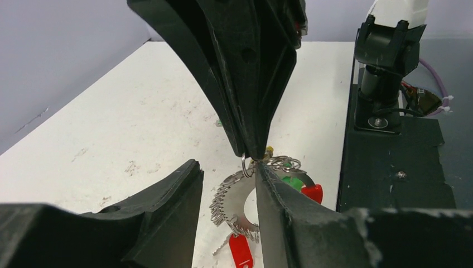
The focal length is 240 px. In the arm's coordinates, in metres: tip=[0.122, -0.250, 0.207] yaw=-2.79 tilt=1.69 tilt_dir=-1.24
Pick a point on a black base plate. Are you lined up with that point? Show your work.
Black base plate: pixel (390, 167)
Going straight down, the gripper lands: below the image
Offset right in the image ≈ 0.205 m
Offset up in the image ≈ 0.129 m
Image right, in the arm's axes = (cos(yaw), sin(yaw)) = (cos(-2.79), sin(-2.79)) = (-0.939, -0.344)
Image up, in the arm's axes = (-sin(yaw), cos(yaw)) = (0.344, -0.939)
Move = offset right * image right + offset up * image up = 0.205 * (-0.939, -0.344) + 0.129 * (0.344, -0.939) = (-0.148, -0.192) m
New position = tip + move = (0.122, -0.250) + (-0.148, -0.192) = (-0.026, -0.442) m
Distance to move = sqrt((-0.148)^2 + (-0.192)^2) = 0.242 m
Lined up (within 0.02 m)? 0.242 >= 0.02, so no
